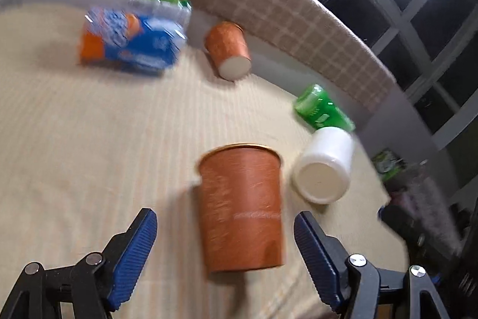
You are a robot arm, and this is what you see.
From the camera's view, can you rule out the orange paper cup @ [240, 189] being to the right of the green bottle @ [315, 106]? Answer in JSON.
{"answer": "yes"}
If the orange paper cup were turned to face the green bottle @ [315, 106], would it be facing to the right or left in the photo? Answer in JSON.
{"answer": "right"}
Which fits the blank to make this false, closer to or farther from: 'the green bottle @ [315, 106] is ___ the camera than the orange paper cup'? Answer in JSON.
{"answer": "closer to"}
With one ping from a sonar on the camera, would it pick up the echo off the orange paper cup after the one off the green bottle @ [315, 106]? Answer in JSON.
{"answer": "no"}
